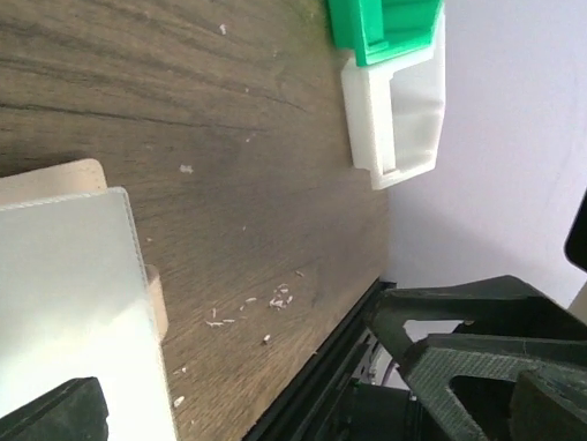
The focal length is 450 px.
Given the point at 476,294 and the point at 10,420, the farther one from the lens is the point at 476,294.
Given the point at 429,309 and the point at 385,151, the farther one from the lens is the point at 385,151.
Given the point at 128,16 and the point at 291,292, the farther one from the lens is the point at 291,292.
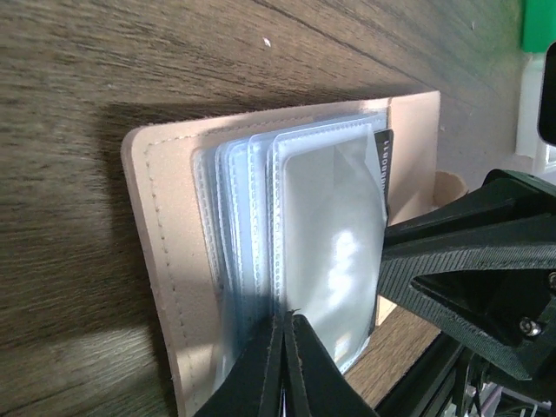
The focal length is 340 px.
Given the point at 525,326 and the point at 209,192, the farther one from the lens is the point at 525,326.
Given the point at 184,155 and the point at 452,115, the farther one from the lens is the point at 452,115.
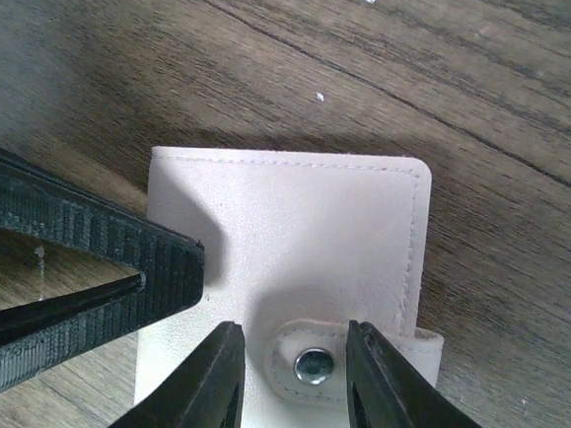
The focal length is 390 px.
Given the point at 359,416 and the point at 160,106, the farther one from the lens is the point at 160,106.
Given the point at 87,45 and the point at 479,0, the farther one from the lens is the point at 87,45.
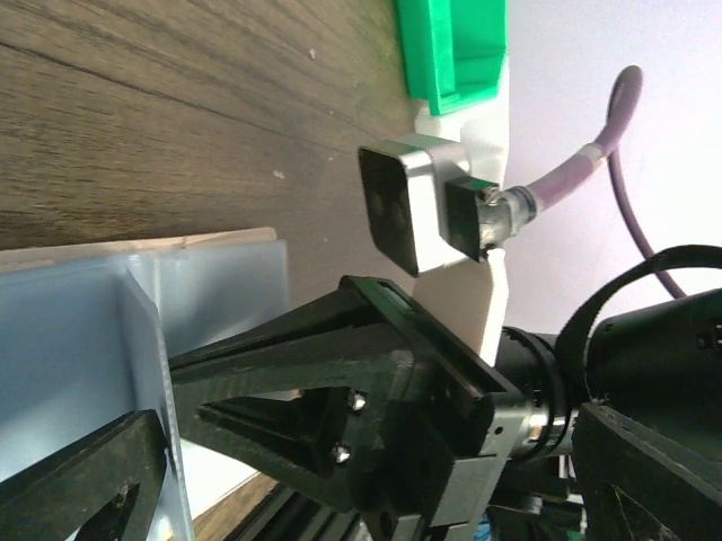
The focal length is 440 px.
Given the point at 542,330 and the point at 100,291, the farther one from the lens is the point at 542,330.
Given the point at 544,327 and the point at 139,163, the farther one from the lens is the point at 544,327.
